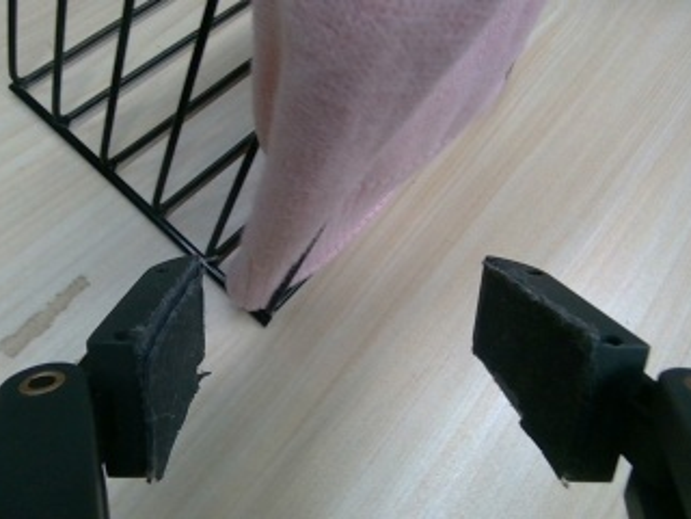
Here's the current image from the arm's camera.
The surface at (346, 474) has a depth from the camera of 17 cm.
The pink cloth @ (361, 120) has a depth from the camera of 9 cm.
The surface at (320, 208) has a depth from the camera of 11 cm.
